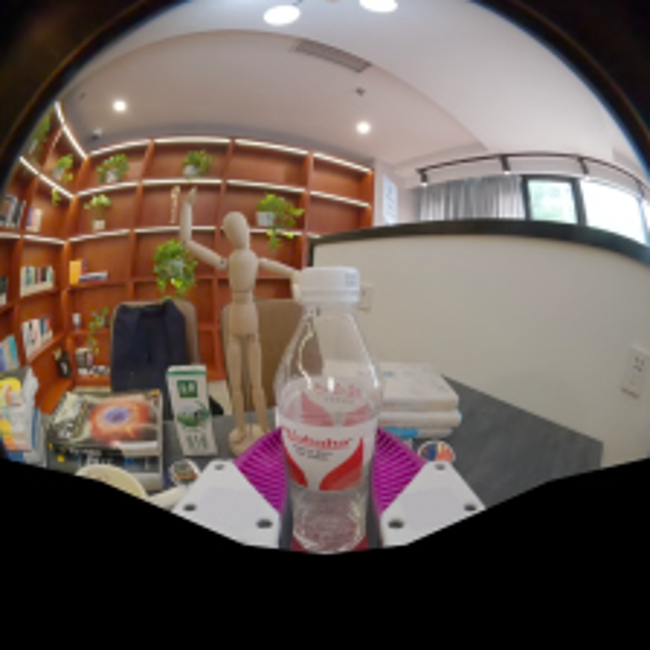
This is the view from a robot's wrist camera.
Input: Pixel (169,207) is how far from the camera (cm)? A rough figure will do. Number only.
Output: 175
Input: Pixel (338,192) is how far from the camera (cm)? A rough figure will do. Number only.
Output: 249
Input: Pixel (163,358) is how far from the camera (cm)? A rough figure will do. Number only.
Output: 73
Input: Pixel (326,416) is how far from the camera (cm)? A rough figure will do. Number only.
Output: 10
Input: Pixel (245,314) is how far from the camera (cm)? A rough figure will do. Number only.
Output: 29
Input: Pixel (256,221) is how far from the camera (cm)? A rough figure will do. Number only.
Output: 207
